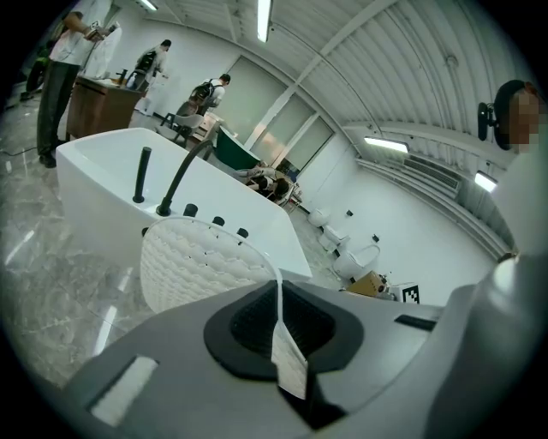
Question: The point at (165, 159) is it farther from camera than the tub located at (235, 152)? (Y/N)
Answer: N

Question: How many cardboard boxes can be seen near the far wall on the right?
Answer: There is one cardboard box.

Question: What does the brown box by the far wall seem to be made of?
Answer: Cardboard

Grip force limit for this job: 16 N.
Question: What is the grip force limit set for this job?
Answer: 16 N

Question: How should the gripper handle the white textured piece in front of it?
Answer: Hold it gently, without snagging it.

